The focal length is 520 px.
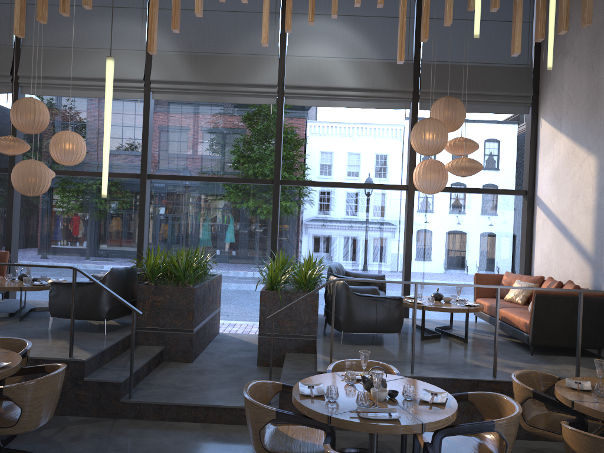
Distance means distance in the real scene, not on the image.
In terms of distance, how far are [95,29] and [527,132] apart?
22.6 ft

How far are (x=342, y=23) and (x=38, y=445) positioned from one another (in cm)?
679

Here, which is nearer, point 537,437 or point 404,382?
point 404,382

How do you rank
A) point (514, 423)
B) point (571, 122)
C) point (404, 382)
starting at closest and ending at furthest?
point (514, 423) < point (404, 382) < point (571, 122)

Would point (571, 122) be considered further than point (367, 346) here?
Yes

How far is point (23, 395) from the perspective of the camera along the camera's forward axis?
3.49 meters

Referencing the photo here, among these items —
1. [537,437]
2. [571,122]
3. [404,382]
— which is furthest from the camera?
[571,122]

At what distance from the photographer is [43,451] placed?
4128mm

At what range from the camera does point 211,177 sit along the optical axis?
8118mm

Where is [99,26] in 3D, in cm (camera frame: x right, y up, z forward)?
(-314, 310, 813)

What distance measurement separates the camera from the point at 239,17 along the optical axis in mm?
8091

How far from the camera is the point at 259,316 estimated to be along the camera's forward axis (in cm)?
622

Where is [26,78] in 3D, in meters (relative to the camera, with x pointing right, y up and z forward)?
(-4.28, 2.31, 8.13)

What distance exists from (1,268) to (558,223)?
8.16 m

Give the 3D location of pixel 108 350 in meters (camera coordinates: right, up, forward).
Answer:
(-2.01, -1.29, 5.45)

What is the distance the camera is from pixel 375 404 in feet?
10.9

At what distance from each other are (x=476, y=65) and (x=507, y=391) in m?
5.15

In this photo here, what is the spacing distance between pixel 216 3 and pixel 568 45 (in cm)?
514

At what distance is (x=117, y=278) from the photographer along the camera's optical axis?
6.08 metres

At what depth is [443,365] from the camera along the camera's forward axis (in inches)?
206

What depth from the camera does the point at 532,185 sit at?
7.97 meters

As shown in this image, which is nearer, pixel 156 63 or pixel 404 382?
pixel 404 382

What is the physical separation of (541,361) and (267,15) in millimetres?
4621
